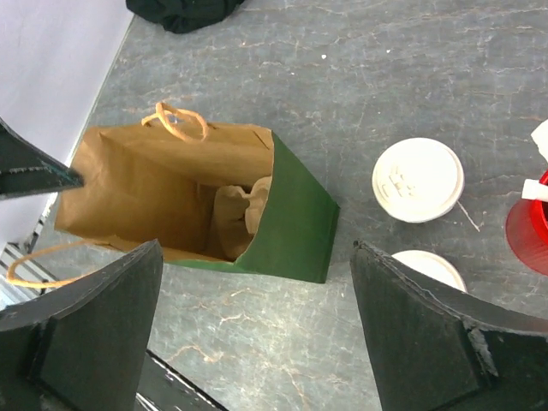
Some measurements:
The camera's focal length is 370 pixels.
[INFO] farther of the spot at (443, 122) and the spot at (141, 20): The spot at (141, 20).
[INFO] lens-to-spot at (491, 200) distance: 46.1 cm.
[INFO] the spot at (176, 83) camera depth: 70.3 cm.
